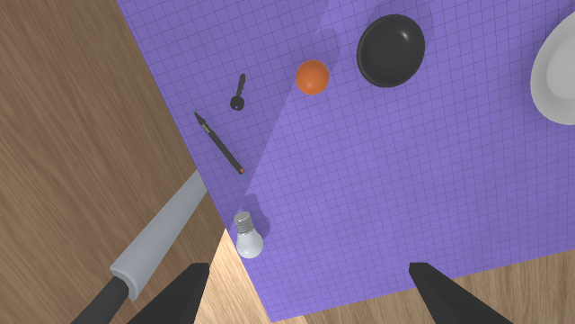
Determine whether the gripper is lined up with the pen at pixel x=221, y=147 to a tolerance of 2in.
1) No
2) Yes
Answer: 1
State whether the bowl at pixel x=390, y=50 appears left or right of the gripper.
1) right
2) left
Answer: 1
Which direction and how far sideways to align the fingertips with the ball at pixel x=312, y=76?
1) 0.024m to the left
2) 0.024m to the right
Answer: 2
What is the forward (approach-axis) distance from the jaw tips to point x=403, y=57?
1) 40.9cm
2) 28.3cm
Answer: 2
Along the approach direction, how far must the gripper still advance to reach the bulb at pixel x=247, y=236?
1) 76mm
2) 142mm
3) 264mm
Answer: 3
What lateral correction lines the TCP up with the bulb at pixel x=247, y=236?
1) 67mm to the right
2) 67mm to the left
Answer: 2
